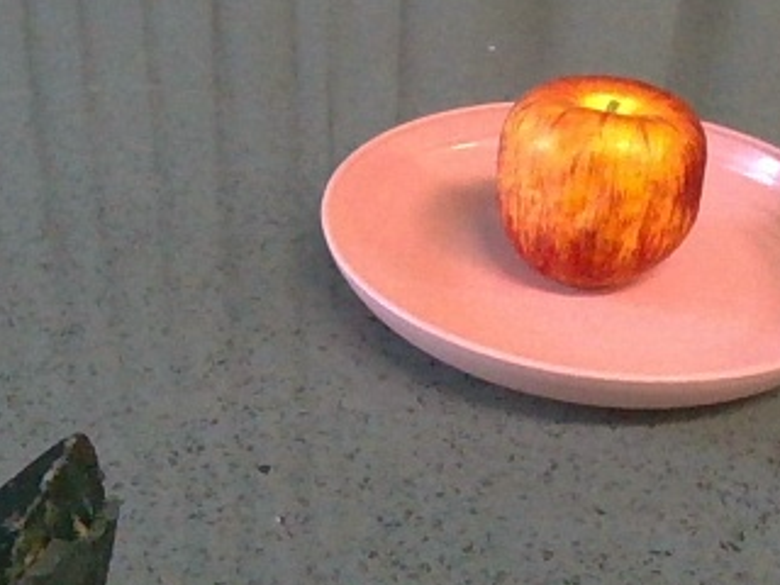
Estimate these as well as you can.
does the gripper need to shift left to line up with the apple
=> no
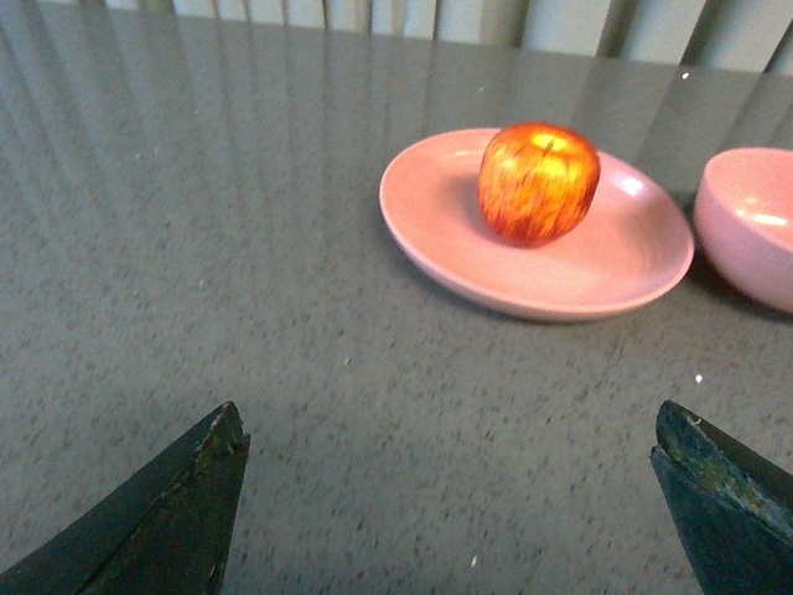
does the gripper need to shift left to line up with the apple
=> no
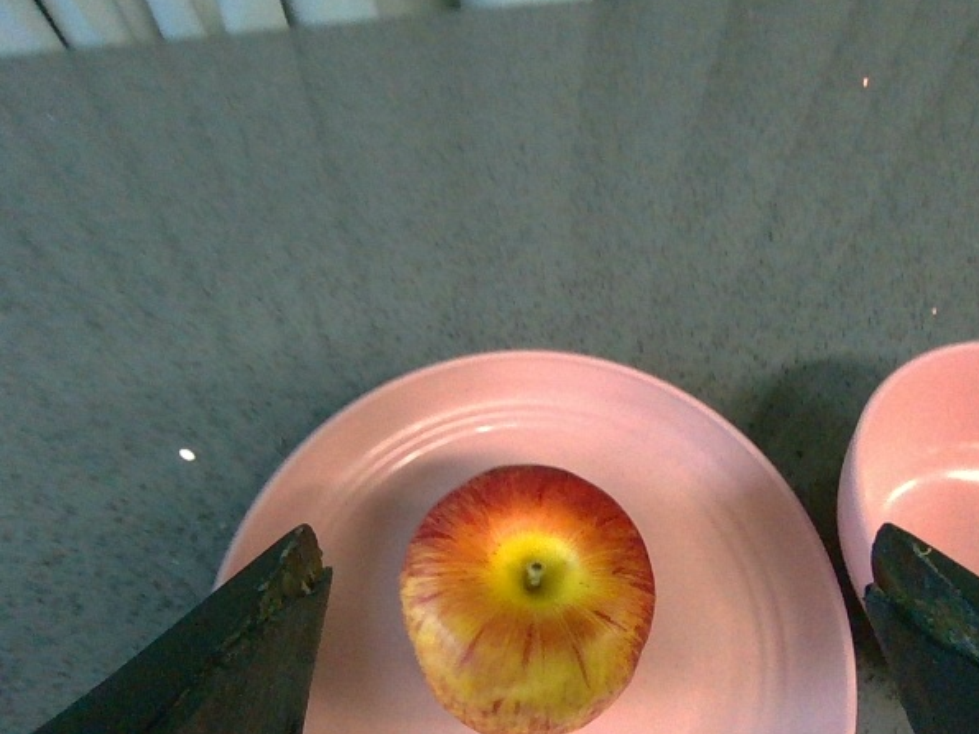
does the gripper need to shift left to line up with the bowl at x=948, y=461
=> no
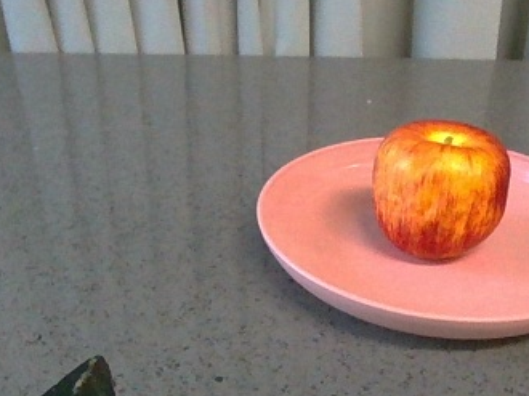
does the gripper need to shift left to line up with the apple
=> no
